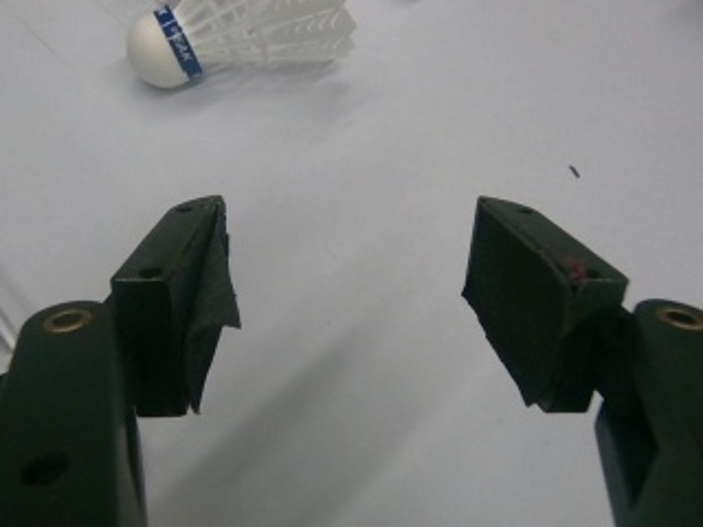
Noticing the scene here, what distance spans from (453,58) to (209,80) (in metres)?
0.112

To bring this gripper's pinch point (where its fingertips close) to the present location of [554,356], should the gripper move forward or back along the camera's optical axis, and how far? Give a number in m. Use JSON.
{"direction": "back", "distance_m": 0.024}

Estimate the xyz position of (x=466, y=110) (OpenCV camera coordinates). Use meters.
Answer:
(0.050, -0.067, 0.211)

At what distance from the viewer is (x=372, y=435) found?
0.146 meters

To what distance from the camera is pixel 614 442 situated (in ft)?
0.246

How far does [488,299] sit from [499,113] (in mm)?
137

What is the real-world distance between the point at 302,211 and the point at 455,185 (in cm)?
6.4

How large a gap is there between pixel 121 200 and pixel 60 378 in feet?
0.374

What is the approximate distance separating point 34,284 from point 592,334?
0.152 m

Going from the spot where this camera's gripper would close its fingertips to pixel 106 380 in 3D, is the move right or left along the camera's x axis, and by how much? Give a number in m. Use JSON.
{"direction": "left", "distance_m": 0.031}

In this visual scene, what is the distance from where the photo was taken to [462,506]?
0.468 ft

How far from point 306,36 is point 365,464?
6.01 inches

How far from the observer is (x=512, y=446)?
15.3 centimetres

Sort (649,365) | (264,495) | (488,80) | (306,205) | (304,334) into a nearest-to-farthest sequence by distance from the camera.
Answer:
(649,365)
(264,495)
(304,334)
(306,205)
(488,80)

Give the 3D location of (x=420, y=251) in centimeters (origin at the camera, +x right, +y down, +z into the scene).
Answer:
(2.5, -0.4, 17.6)

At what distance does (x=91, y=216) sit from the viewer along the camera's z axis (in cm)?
15.6

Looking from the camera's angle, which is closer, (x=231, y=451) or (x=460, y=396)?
(x=231, y=451)

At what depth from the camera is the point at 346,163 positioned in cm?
18.7

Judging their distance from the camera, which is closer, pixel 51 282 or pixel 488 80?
pixel 51 282

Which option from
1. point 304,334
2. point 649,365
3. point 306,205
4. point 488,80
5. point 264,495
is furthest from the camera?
point 488,80

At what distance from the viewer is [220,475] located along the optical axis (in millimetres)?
133

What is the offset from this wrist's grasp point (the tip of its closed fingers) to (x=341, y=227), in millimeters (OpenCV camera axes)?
(-3, -9, 66)

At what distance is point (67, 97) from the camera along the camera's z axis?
17.4cm

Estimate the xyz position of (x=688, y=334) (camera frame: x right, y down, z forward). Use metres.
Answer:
(0.051, 0.011, 0.075)

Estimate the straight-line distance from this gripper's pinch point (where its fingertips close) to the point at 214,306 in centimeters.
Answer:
3.3

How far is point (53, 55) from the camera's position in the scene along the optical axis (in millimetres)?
181

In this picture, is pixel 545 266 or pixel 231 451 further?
pixel 231 451
